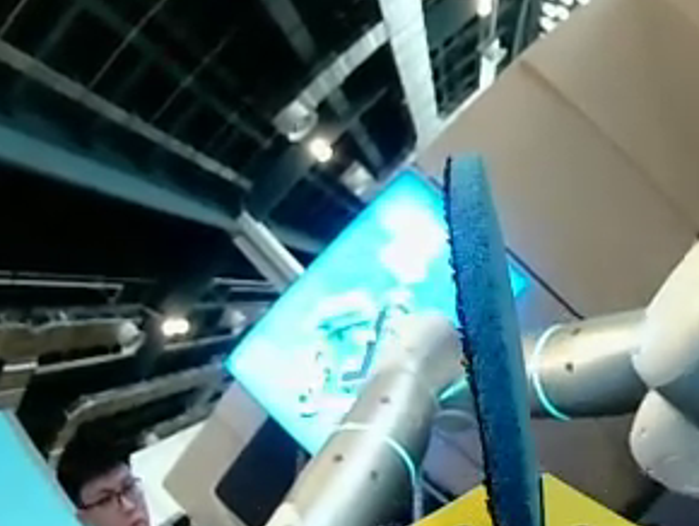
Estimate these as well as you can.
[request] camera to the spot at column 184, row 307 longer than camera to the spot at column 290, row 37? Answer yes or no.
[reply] Yes
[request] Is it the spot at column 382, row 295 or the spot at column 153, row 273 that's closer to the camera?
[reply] spot at column 382, row 295
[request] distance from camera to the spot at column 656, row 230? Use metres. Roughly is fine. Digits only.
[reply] 1.8
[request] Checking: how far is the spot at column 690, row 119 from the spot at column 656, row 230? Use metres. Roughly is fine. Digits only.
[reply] 0.6
